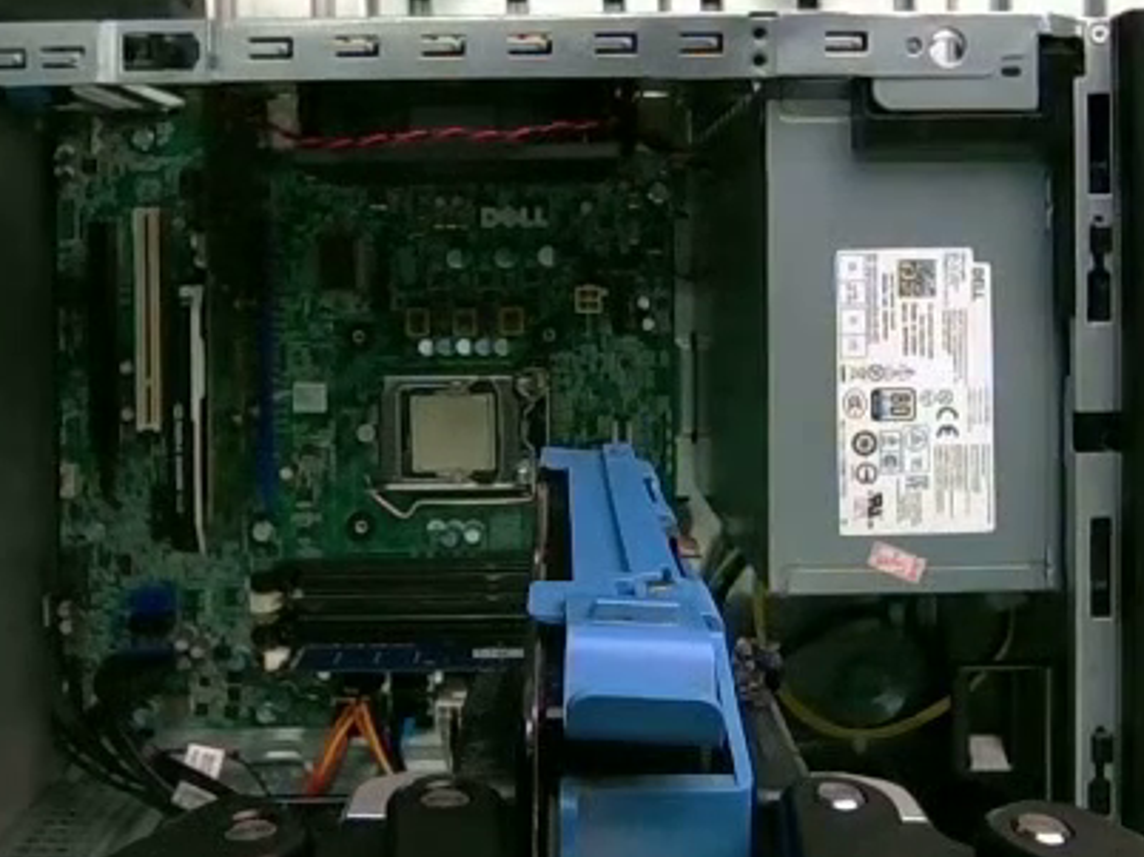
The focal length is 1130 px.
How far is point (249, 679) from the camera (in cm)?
44.2
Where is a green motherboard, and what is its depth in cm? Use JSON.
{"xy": [328, 354], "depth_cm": 44.4}
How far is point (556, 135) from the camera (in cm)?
30.2
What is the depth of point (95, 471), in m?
0.442
